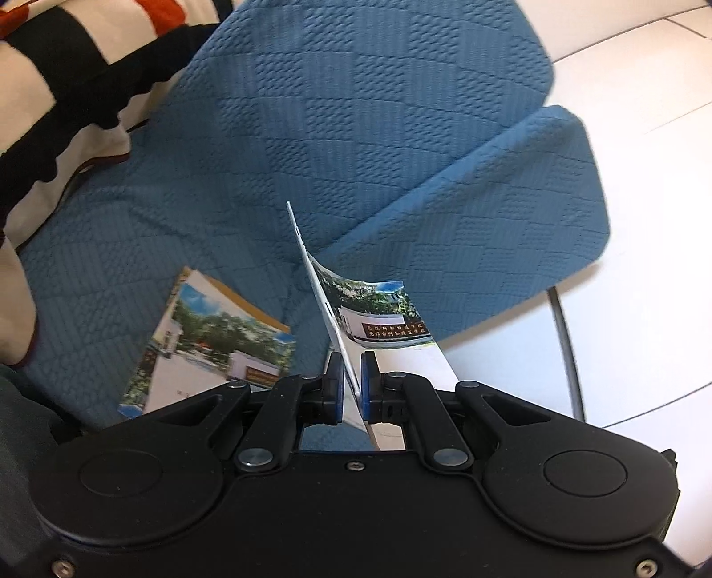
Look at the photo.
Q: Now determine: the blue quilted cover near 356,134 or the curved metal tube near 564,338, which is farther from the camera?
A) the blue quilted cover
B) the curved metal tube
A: B
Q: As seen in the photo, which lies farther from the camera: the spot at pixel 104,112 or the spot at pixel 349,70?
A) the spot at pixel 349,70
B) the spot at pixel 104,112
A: A
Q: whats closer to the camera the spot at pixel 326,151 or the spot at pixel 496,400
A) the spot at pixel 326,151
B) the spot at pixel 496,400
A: B
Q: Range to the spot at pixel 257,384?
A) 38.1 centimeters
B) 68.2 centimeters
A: A
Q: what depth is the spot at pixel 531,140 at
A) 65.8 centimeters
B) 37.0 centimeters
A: B
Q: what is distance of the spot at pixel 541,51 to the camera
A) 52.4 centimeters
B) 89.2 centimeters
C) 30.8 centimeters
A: C
